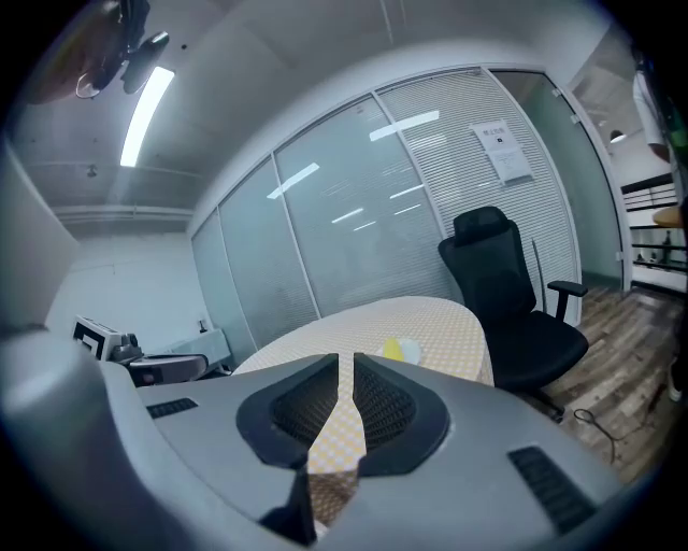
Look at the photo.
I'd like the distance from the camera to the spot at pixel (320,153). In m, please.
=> 1.14
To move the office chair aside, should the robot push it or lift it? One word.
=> Push
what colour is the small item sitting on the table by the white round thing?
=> Yellow
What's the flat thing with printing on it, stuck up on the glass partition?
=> It's a paper notice.
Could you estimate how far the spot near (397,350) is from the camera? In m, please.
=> 0.37
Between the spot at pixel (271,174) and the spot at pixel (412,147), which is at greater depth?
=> spot at pixel (271,174)
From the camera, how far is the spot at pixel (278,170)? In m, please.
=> 1.30
